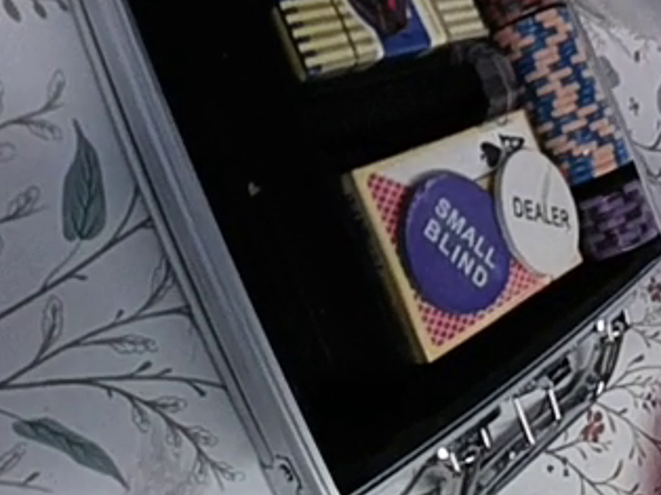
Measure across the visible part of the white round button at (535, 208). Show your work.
Real size ≈ 4.6 cm
Endpoints: (517, 153), (557, 275)
Size in the image = √((557 − 517)² + (275 − 153)²) = 128 px
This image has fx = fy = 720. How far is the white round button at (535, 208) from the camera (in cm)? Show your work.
Distance = focal length × real size ÷ size in the image = 720 × 4.6 ÷ 128 = 25.9 cm
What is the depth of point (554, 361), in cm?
23.9
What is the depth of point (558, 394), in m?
0.26
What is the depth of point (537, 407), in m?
0.25
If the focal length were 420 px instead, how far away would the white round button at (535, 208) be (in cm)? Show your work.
Distance = focal length × real size ÷ size in the image = 420 × 4.6 ÷ 128 = 15.1 cm
